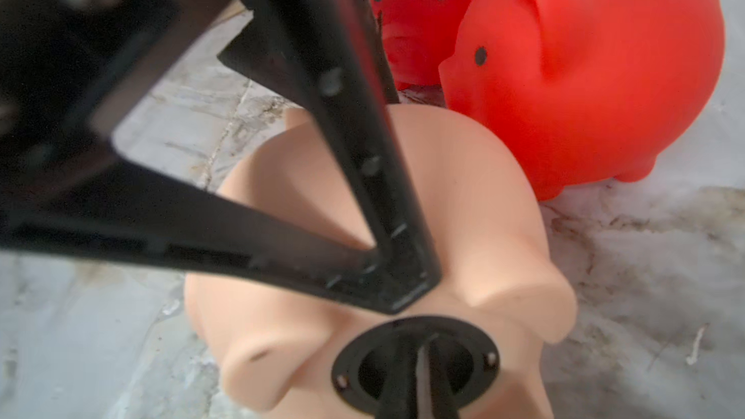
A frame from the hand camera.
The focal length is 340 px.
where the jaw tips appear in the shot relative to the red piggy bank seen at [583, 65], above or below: below
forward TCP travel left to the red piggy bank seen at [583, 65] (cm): 5.9
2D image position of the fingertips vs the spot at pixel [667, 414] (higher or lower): higher
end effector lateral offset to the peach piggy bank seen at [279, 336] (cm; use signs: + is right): -2.8
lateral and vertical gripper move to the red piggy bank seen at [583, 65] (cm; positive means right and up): (5.7, 6.3)
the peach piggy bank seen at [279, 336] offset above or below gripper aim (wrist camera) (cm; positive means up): 2.8
